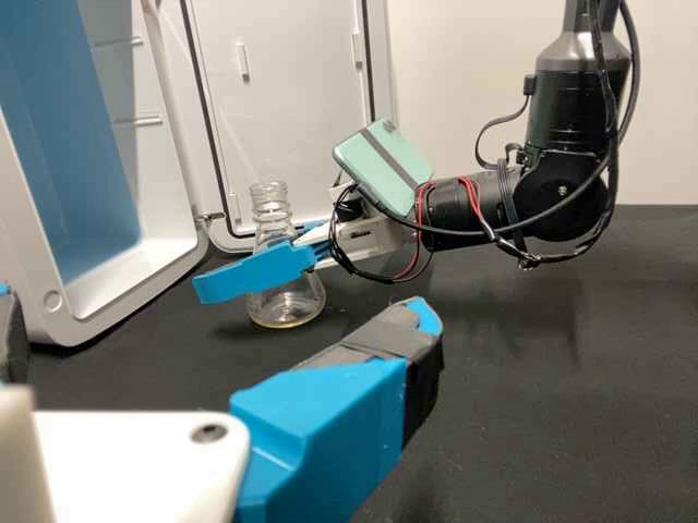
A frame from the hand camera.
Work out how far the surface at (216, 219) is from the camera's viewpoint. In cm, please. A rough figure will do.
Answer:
64 cm
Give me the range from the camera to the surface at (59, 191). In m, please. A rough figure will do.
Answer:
0.61 m
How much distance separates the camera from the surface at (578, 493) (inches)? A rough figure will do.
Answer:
11 in
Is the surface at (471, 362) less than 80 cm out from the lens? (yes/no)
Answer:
yes
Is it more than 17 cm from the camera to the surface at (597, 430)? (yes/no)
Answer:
yes
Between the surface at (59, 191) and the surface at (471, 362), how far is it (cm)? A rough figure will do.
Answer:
53 cm
